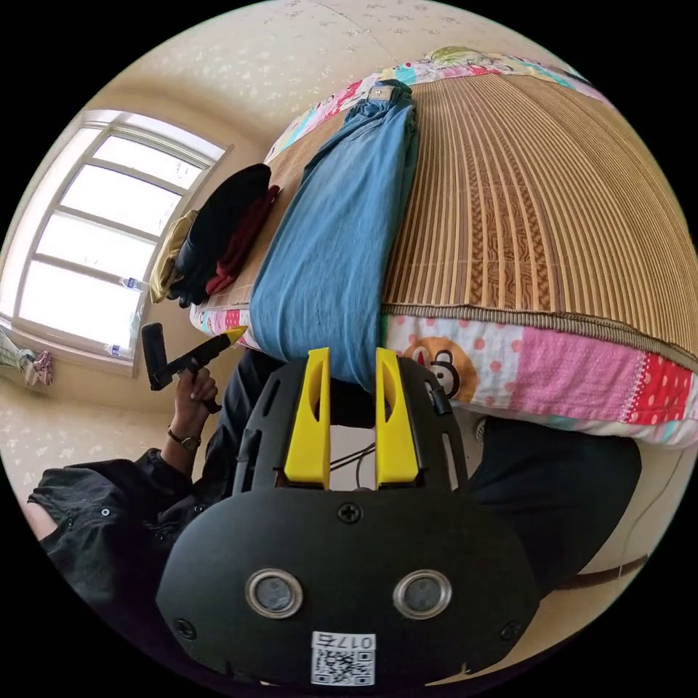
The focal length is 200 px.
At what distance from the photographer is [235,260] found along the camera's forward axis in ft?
1.547

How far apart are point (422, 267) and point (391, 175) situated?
148 millimetres

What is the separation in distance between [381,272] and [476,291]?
9.4 cm

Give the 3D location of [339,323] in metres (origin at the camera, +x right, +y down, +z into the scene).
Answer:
(-0.011, -0.036, 0.222)

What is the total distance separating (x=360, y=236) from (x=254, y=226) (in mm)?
448

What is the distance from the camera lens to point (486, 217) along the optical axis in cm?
14.6

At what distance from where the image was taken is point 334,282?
9.32 inches

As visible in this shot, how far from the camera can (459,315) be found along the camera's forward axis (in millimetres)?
154

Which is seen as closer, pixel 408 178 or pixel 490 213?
pixel 490 213

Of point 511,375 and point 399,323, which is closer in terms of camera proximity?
point 511,375

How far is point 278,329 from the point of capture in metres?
0.287

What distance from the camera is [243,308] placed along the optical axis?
39.6 cm

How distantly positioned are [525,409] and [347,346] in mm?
181

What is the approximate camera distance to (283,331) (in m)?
0.285

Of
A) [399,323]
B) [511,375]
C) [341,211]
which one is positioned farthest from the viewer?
[341,211]

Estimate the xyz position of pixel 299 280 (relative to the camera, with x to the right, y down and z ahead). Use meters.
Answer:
(-0.073, -0.110, 0.279)

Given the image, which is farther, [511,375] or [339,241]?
[339,241]

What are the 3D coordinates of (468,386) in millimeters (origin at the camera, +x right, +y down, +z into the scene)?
(106, 27, 164)

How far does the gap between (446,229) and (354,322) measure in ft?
0.456

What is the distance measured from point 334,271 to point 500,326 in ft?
0.634

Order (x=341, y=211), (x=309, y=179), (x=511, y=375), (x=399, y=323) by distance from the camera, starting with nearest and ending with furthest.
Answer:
(x=511, y=375)
(x=399, y=323)
(x=341, y=211)
(x=309, y=179)

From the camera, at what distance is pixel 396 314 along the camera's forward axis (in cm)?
19.3

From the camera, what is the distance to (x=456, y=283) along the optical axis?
0.159 meters
